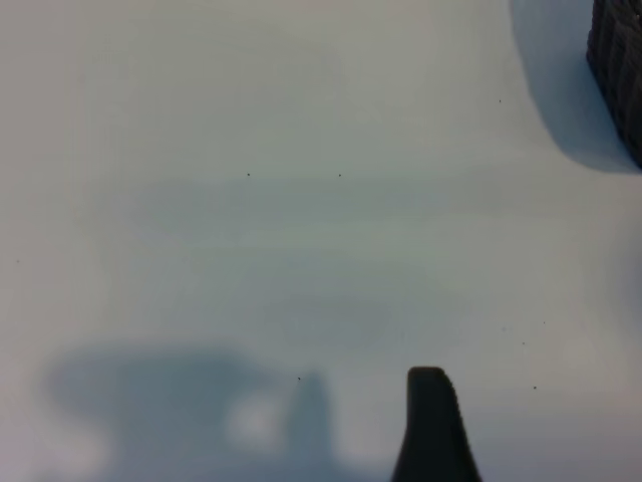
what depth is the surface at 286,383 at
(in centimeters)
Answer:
31 centimeters
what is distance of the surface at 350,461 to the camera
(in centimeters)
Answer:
29 centimeters
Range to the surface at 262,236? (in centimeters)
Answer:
36 centimeters
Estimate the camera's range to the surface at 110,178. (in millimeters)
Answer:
379 millimeters
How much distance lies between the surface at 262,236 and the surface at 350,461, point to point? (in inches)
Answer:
6 inches
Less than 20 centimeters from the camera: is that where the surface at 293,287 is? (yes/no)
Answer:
no
